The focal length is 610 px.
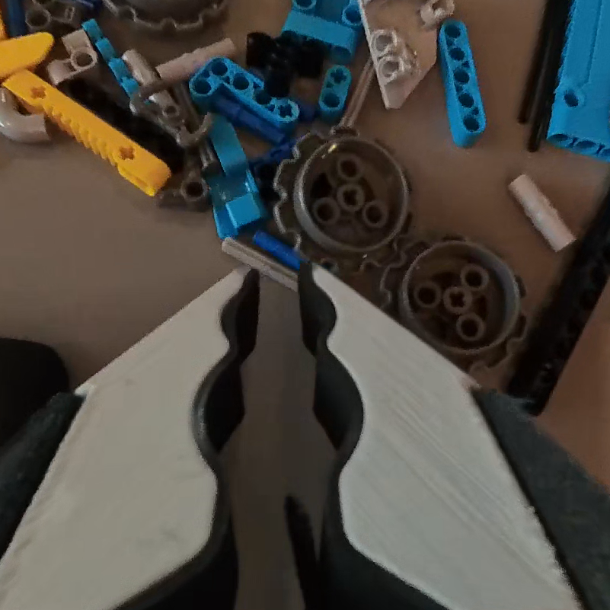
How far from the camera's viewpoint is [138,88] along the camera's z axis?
17.9 cm

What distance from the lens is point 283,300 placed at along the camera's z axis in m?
0.171

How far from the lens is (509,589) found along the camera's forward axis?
6.6cm

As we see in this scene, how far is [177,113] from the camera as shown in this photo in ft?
0.563

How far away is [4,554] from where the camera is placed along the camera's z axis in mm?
68

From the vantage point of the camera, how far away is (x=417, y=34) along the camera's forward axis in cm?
19.4

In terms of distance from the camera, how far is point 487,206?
0.185 metres

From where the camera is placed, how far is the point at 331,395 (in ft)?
0.345
